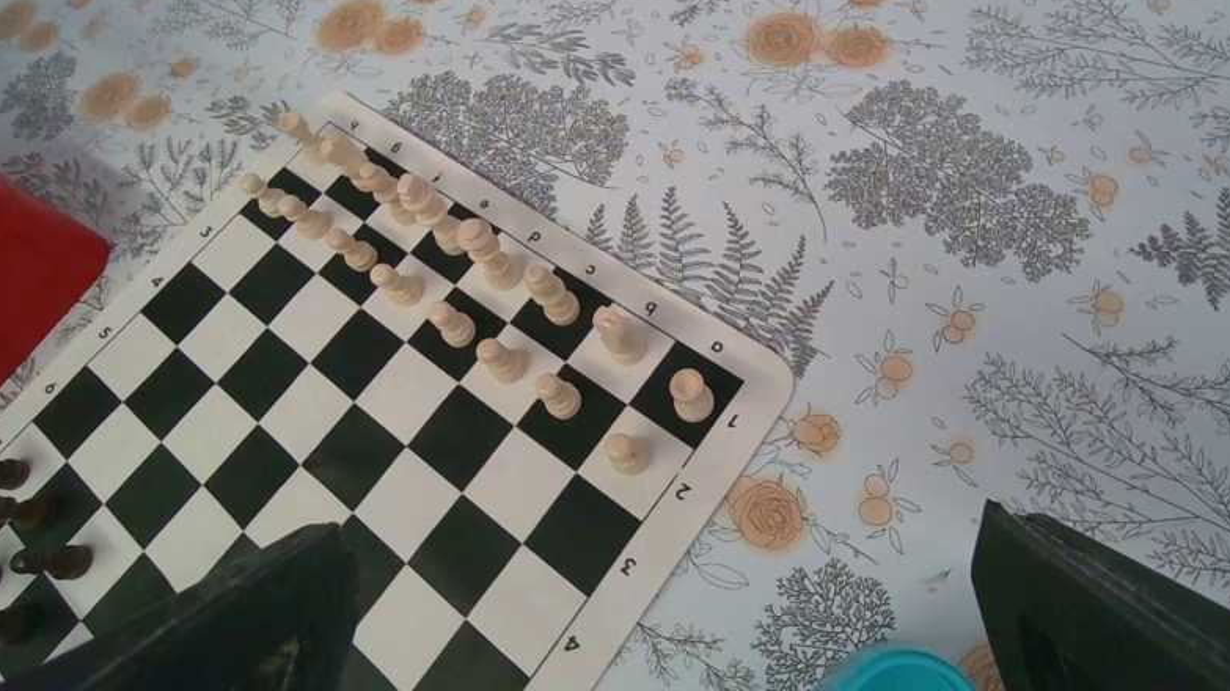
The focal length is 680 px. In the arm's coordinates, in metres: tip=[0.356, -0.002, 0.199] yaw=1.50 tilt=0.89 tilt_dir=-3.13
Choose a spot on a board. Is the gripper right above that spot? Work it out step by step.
Board: pixel (261, 404)
Spot straight below the gripper: (735, 610)
Gap right in the picture ≈ -0.231 m
Gap up in the picture ≈ 0.094 m
Picture right, in the arm's axes = (cos(yaw), sin(yaw)) = (cos(1.50), sin(1.50)) = (0.071, 0.997)
Picture up, in the arm's axes = (-sin(yaw), cos(yaw)) = (-0.997, 0.071)
Move = gap right · picture right + gap up · picture up = -0.231 · (0.071, 0.997) + 0.094 · (-0.997, 0.071) = (-0.110, -0.224) m
New position = tip + move = (0.356, -0.002) + (-0.110, -0.224) = (0.246, -0.226) m
Length of the move = √((-0.110)² + (-0.224)²) = 0.250 m
Lined up (within 0.02 m)? 0.250 ≥ 0.02, so no
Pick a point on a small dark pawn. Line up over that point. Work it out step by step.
Small dark pawn: pixel (30, 514)
Spot straight below the gripper: (735, 610)
Gap right in the picture ≈ -0.334 m
Gap up in the picture ≈ 0.042 m
Picture right, in the arm's axes = (cos(yaw), sin(yaw)) = (cos(1.50), sin(1.50)) = (0.071, 0.997)
Picture up, in the arm's axes = (-sin(yaw), cos(yaw)) = (-0.997, 0.071)
Move = gap right · picture right + gap up · picture up = -0.334 · (0.071, 0.997) + 0.042 · (-0.997, 0.071) = (-0.066, -0.330) m
New position = tip + move = (0.356, -0.002) + (-0.066, -0.330) = (0.290, -0.332) m
Length of the move = √((-0.066)² + (-0.330)²) = 0.337 m
Lined up to begin with (within 0.02 m)? 0.337 ≥ 0.02, so no
